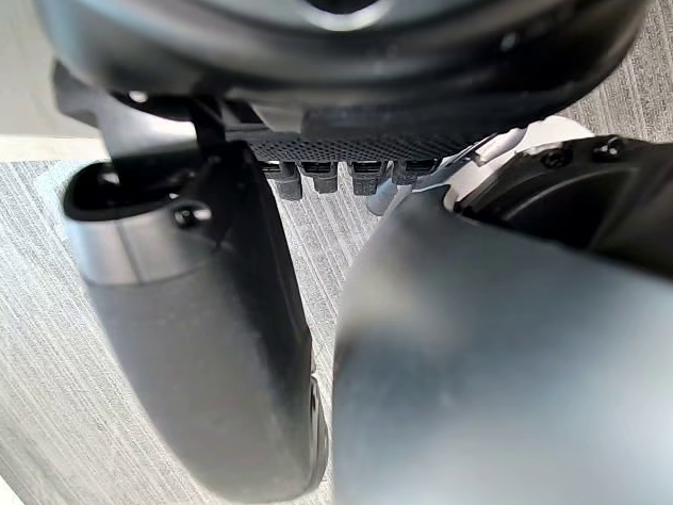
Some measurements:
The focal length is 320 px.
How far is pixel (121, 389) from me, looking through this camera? approx. 929 millimeters
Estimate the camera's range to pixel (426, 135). approx. 67 millimeters
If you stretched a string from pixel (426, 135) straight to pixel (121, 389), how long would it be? approx. 1147 millimeters
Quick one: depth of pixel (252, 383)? approx. 61 millimeters
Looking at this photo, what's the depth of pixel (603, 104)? approx. 534 millimeters
